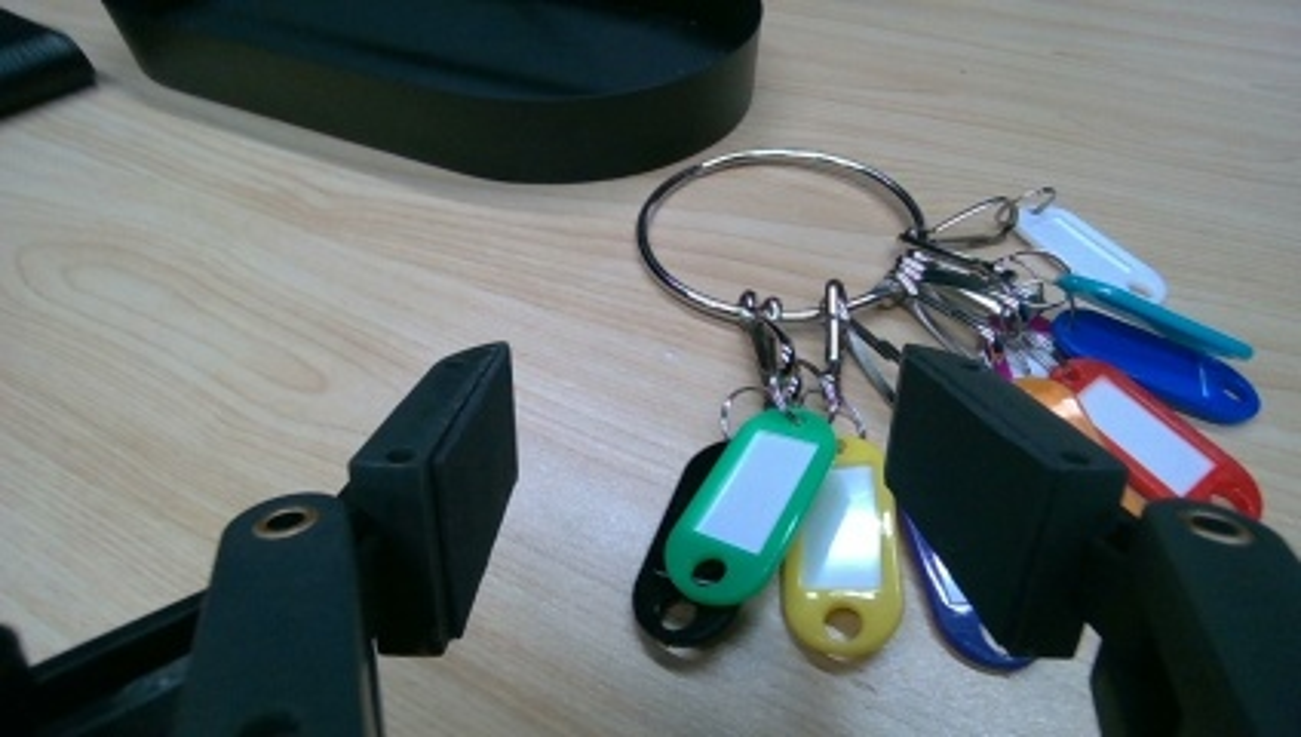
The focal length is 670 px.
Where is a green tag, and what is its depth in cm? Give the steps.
Location: (734, 529)
Edge pixels: (707, 476), (792, 531)
Size in the image = √((792 − 707)² + (531 − 476)²) = 101 px
Real size ≈ 2.0 cm
Depth = focal length × real size ÷ size in the image = 670 × 2.0 ÷ 101 = 13.3 cm
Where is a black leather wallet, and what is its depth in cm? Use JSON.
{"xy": [47, 69], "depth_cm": 26.0}
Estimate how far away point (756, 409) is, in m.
0.16
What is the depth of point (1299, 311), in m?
0.18
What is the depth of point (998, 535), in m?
0.08
